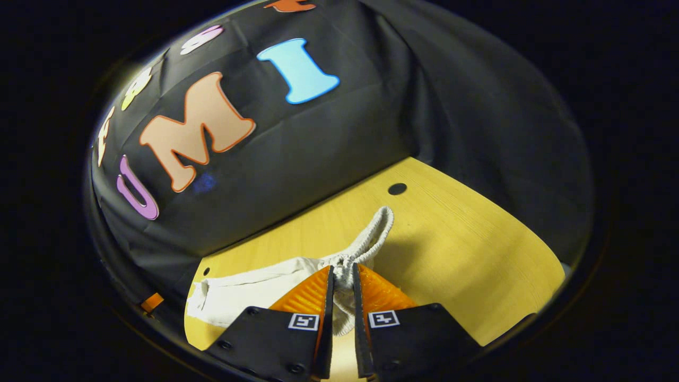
In the comparison between the spot at pixel (406, 317) and the spot at pixel (219, 225), the closer to the camera is the spot at pixel (406, 317).
In the comparison between the spot at pixel (406, 302) and the spot at pixel (227, 243), the closer to the camera is the spot at pixel (406, 302).
In the comparison between the spot at pixel (455, 168) and the spot at pixel (424, 227), the closer to the camera is the spot at pixel (424, 227).
The photo places the spot at pixel (376, 115) at a depth of 476mm.
